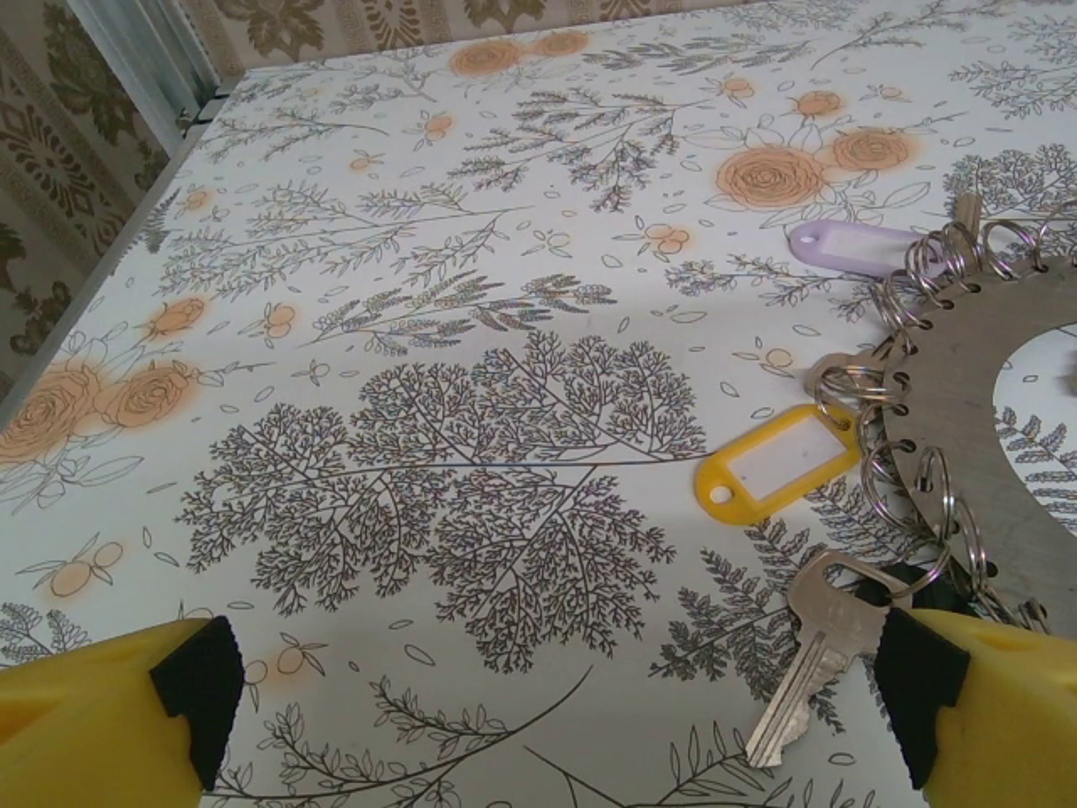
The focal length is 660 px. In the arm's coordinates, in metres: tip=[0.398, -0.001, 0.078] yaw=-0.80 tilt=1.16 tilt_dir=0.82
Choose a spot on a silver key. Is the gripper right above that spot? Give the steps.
Silver key: pixel (838, 623)
Spot straight below the gripper: (594, 750)
Error right in the picture ~ 0.057 m
Error up in the picture ~ 0.023 m
Picture right, in the arm's axes = (cos(yaw), sin(yaw)) = (cos(-0.80), sin(-0.80)) = (0.697, -0.717)
Picture up, in the arm's axes = (-sin(yaw), cos(yaw)) = (0.717, 0.697)
Move = error right * picture right + error up * picture up = 0.057 * (0.697, -0.717) + 0.023 * (0.717, 0.697) = (0.056, -0.025) m
New position = tip + move = (0.398, -0.001) + (0.056, -0.025) = (0.454, -0.026) m
Distance to move = sqrt(0.056**2 + (-0.025)**2) = 0.061 m
Lined up (within 0.02 m)? 0.061 >= 0.02, so no
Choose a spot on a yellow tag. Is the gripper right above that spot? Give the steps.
Yellow tag: pixel (798, 450)
Spot straight below the gripper: (594, 750)
Error right in the picture ~ 0.060 m
Error up in the picture ~ 0.070 m
Picture right, in the arm's axes = (cos(yaw), sin(yaw)) = (cos(-0.80), sin(-0.80)) = (0.697, -0.717)
Picture up, in the arm's axes = (-sin(yaw), cos(yaw)) = (0.717, 0.697)
Move = error right * picture right + error up * picture up = 0.060 * (0.697, -0.717) + 0.070 * (0.717, 0.697) = (0.092, 0.006) m
New position = tip + move = (0.398, -0.001) + (0.092, 0.006) = (0.490, 0.005) m
Distance to move = sqrt(0.092**2 + 0.006**2) = 0.092 m
Lined up (within 0.02 m)? 0.092 >= 0.02, so no
